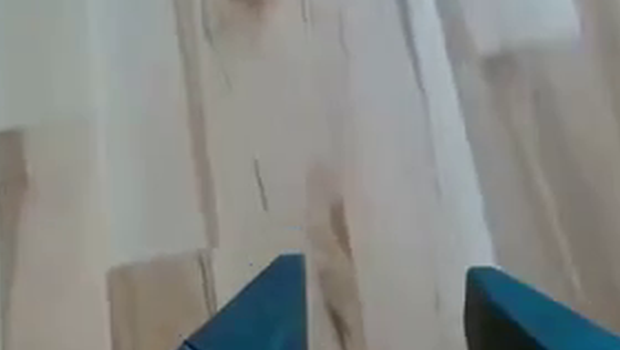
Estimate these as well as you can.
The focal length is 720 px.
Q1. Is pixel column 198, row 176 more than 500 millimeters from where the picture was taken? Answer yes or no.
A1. no

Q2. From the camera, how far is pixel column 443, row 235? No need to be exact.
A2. around 225 millimeters

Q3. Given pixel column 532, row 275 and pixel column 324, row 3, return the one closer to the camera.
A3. pixel column 532, row 275

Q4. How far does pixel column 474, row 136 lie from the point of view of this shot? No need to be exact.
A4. around 230 millimeters

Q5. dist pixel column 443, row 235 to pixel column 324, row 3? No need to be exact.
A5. around 95 millimeters

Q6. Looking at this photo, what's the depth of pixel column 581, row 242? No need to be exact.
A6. around 213 millimeters

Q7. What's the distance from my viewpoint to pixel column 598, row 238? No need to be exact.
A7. around 212 millimeters

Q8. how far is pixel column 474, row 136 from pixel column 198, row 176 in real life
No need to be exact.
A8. around 97 millimeters

